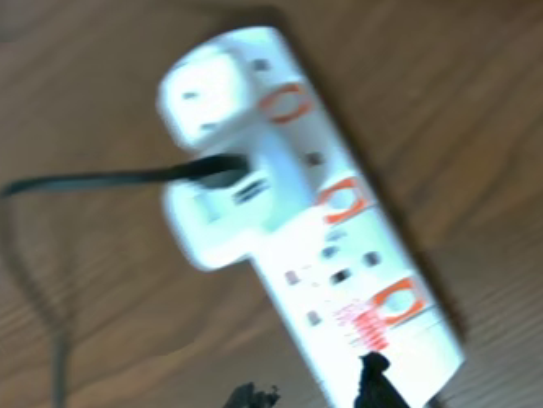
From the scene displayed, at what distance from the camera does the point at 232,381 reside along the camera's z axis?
0.30m

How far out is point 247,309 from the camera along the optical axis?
294 millimetres

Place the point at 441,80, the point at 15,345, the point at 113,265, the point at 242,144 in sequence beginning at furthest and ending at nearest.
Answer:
1. the point at 15,345
2. the point at 113,265
3. the point at 441,80
4. the point at 242,144

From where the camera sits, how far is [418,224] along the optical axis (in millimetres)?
256

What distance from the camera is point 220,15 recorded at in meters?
0.30

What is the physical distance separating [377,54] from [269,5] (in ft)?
0.21

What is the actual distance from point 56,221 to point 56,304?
0.179 feet

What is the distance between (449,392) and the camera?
25.1 cm

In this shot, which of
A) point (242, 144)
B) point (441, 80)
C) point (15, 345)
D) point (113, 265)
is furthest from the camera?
point (15, 345)

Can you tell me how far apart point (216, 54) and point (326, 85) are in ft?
0.19

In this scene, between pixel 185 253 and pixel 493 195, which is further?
pixel 185 253

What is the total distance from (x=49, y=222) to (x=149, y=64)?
123mm

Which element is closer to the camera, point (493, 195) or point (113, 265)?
point (493, 195)

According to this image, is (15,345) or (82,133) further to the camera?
(15,345)

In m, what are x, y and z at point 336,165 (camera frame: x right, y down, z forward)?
(0.031, -0.018, 0.250)

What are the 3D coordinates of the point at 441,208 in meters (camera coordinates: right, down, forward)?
(0.082, 0.002, 0.252)

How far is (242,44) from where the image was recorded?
0.869 feet

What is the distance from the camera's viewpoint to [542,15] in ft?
0.76

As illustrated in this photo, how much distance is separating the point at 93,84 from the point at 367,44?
0.17 m

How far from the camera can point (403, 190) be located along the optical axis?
0.26 meters

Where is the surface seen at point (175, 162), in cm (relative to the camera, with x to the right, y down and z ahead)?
(-5.5, -2.4, 31.0)

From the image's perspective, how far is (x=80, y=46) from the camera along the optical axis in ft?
1.10

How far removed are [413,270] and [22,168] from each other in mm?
263
